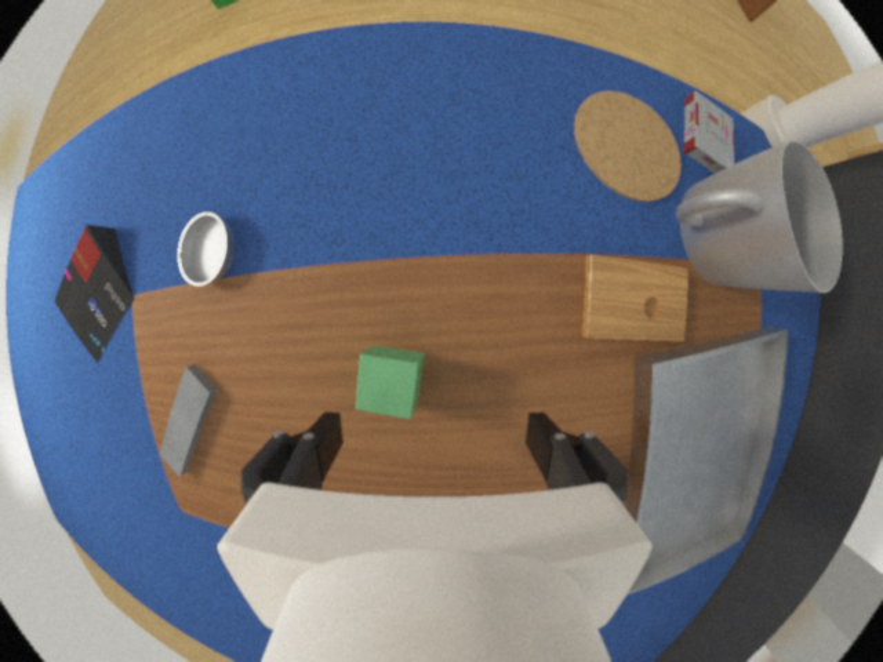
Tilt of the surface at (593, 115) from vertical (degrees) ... 90
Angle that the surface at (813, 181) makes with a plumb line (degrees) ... 0
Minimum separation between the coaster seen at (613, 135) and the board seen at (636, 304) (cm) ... 5
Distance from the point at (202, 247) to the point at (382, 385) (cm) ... 20
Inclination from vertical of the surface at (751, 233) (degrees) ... 1
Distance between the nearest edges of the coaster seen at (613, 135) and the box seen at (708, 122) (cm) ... 1
